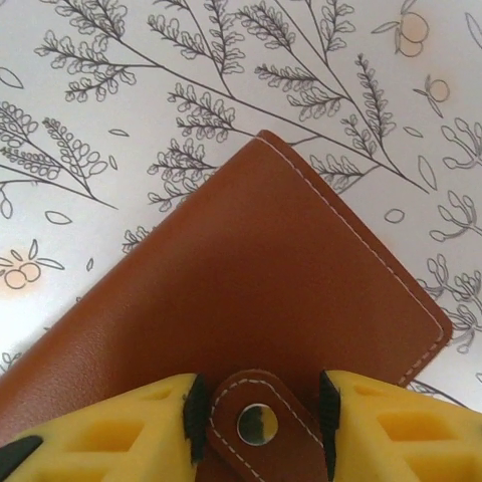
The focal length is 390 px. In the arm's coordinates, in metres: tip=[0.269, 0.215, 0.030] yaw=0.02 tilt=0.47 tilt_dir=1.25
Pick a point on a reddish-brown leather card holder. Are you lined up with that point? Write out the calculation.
Reddish-brown leather card holder: at (262, 275)
Going straight down, the gripper lands at: (263, 390)
Gap right in the picture ~ 0.001 m
Gap up in the picture ~ 0.028 m
Picture right, in the arm's axes = (cos(yaw), sin(yaw)) = (cos(0.02), sin(0.02)) = (1.000, 0.020)
Picture up, in the arm's axes = (-sin(yaw), cos(yaw)) = (-0.020, 1.000)
Move = gap right * picture right + gap up * picture up = 0.001 * (1.000, 0.020) + 0.028 * (-0.020, 1.000) = (0.000, 0.028) m
Goal = tip + move = (0.269, 0.215) + (0.000, 0.028) = (0.269, 0.243) m
Length of the move = sqrt(0.000**2 + 0.028**2) = 0.028 m
Lined up (within 0.02 m)? 0.028 >= 0.02, so no
